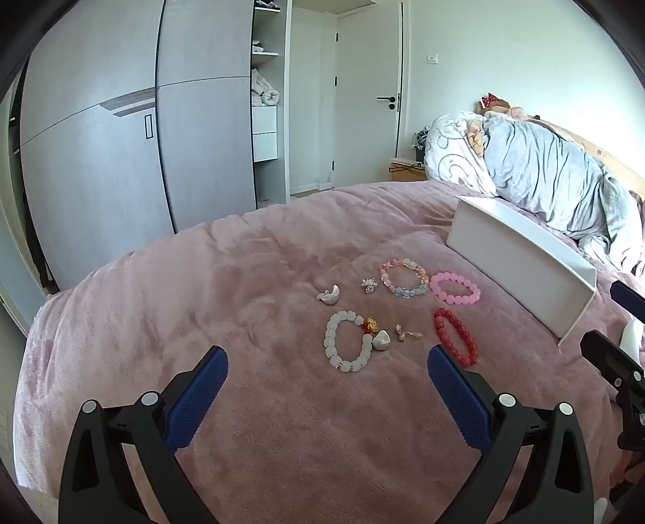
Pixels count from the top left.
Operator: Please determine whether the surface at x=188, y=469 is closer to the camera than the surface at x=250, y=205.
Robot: Yep.
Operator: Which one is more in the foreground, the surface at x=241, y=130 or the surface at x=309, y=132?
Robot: The surface at x=241, y=130.
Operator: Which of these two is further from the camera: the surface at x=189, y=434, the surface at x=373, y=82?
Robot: The surface at x=373, y=82.
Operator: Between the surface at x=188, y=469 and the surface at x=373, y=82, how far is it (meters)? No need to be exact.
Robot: 2.4 m.
